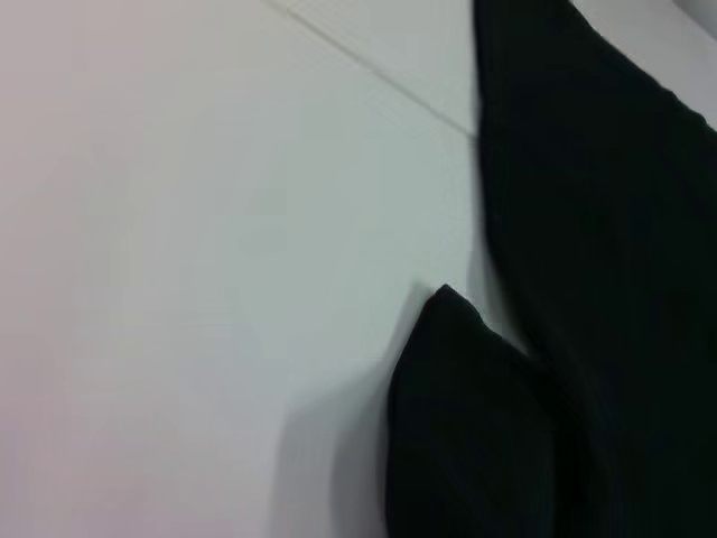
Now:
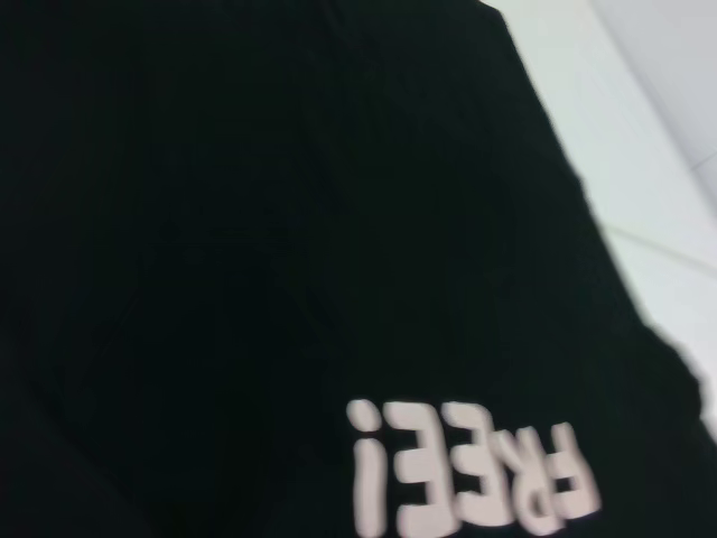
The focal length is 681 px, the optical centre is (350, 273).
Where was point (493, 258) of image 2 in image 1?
out of view
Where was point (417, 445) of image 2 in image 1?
out of view
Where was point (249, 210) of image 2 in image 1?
[675, 357]
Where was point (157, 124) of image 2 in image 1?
[619, 282]
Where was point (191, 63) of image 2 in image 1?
[632, 240]
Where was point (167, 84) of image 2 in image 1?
[621, 254]
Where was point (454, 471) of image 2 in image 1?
out of view
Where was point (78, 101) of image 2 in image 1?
[581, 259]
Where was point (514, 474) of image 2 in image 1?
out of view
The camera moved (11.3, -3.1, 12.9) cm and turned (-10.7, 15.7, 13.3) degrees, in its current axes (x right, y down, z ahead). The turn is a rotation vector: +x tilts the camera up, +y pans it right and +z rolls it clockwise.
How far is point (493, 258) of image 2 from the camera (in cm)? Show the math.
Same point in image 1: out of view, so can't triangulate
Depth ≈ 41.7 cm
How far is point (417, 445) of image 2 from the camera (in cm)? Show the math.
Same point in image 1: out of view, so can't triangulate
Depth ≈ 28.1 cm
